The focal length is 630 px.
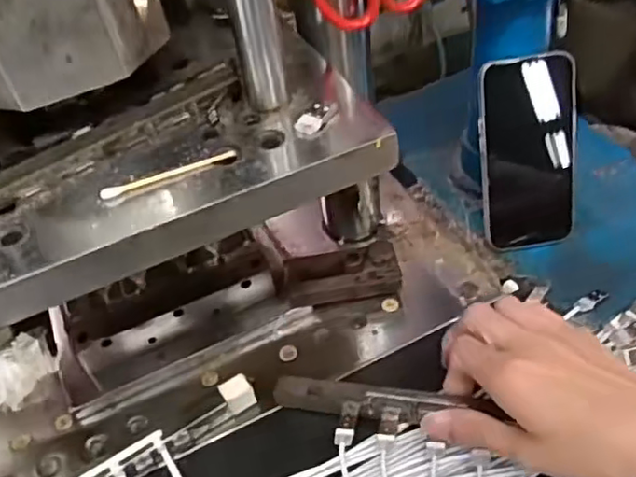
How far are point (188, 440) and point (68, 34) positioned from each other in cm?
25.8

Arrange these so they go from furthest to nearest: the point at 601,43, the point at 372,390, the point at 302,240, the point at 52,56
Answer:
the point at 601,43 > the point at 302,240 > the point at 372,390 > the point at 52,56

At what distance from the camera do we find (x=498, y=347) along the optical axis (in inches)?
14.27

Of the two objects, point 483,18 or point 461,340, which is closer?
point 461,340

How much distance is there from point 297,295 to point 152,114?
7.10 inches

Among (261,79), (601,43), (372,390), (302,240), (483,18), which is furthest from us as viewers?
(601,43)

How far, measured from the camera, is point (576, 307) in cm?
46.3

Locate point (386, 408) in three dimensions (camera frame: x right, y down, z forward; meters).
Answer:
(0.046, 0.113, 0.404)

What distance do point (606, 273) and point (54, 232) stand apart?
397mm

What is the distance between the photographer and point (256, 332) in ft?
1.581

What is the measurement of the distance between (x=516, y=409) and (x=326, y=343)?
178 millimetres

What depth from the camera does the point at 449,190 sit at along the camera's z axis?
0.588 meters

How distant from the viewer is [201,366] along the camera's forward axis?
1.549 ft

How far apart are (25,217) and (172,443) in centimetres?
18.3

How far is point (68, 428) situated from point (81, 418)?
0.45 inches

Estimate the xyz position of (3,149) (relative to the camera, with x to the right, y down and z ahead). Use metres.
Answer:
(-0.173, -0.047, 0.366)

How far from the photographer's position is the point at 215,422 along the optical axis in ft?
1.413

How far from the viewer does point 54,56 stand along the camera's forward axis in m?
0.310

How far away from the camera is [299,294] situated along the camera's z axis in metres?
0.478

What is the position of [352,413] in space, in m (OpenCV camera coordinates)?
(0.024, 0.117, 0.408)

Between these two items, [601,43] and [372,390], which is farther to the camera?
[601,43]

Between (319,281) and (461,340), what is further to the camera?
(319,281)

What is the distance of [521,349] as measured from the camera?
34.8 centimetres
